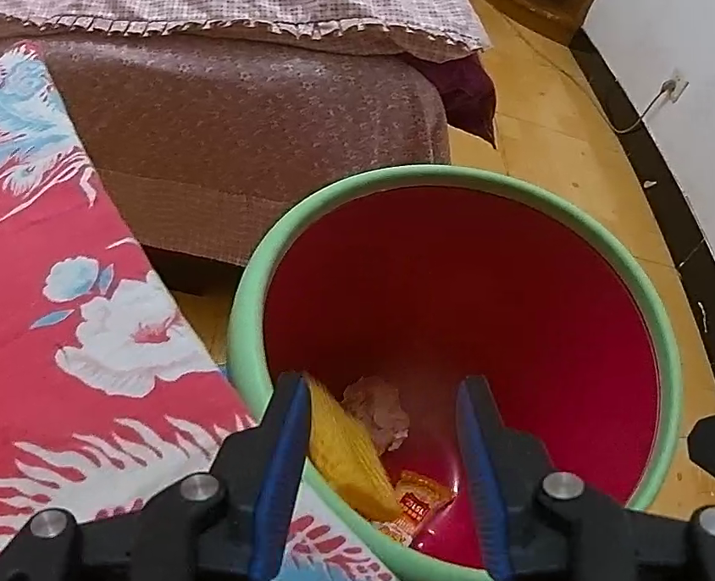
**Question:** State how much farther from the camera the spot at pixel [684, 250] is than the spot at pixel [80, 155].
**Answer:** ~37.0 inches

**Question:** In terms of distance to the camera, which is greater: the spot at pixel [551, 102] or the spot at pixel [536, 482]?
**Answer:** The spot at pixel [551, 102]

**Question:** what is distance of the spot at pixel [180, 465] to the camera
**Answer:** ~6.4 inches

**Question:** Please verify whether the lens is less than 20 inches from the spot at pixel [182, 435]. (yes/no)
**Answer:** Yes

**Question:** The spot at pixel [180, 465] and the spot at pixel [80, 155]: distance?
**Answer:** ~6.7 inches

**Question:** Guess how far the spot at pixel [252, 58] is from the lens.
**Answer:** ~20.5 inches

